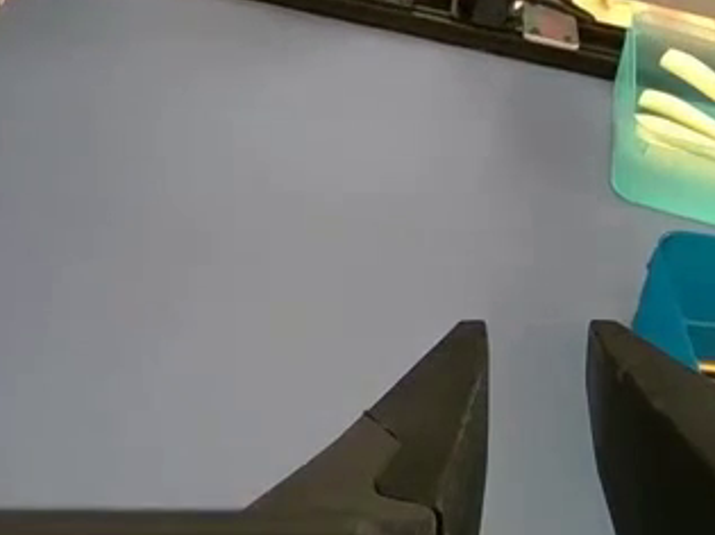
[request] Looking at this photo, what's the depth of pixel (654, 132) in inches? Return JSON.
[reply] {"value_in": 21.5}
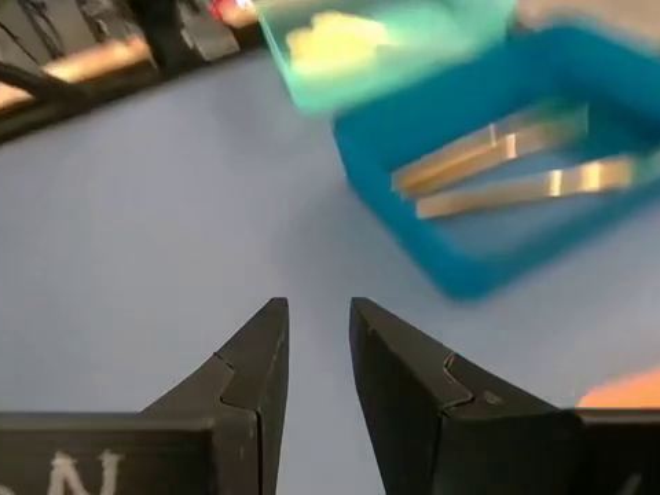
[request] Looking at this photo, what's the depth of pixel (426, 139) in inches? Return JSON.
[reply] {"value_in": 17.0}
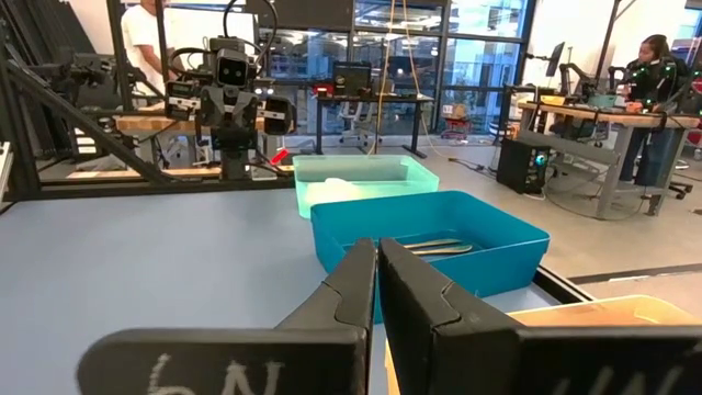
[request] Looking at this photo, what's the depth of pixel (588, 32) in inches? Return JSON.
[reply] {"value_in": 157.9}
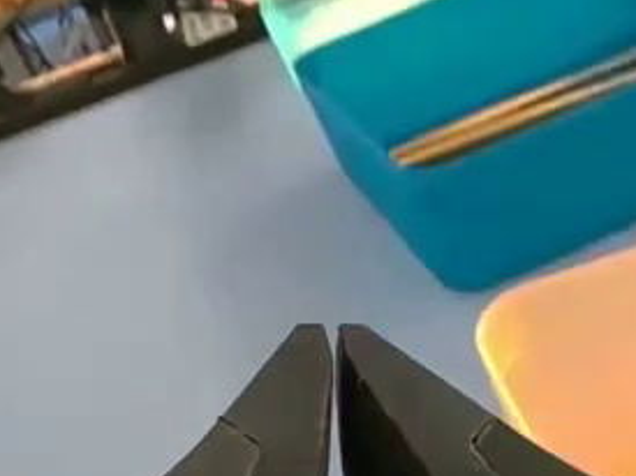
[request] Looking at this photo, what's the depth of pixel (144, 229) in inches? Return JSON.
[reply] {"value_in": 17.8}
